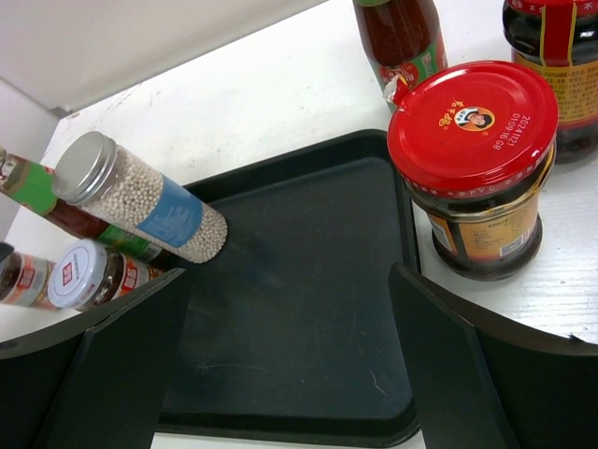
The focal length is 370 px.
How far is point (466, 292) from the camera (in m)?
0.250
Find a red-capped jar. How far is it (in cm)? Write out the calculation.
Location: (472, 133)
Edges: (394, 164), (547, 174)
Size in the image = sqrt((547 - 394)^2 + (174 - 164)^2) = 153 px
Actual size: about 6.3 cm
Distance from the camera = focal length * actual size / size in the image = 370 * 6.3 / 153 = 15.2 cm
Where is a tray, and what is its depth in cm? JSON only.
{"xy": [291, 357], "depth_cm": 28.8}
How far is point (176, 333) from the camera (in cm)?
13.2
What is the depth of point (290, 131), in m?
0.398
